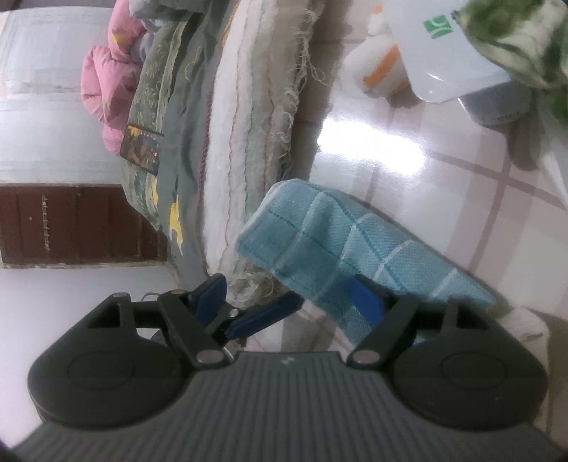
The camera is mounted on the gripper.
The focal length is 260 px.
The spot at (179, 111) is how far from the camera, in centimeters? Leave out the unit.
40.6
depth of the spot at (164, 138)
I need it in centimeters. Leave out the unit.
44.1
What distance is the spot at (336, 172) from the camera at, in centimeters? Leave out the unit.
19.0
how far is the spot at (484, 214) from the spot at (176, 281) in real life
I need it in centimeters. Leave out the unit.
320.4
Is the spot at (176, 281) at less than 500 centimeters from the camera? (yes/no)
Yes.
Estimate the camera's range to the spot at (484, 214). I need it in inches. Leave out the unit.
4.5
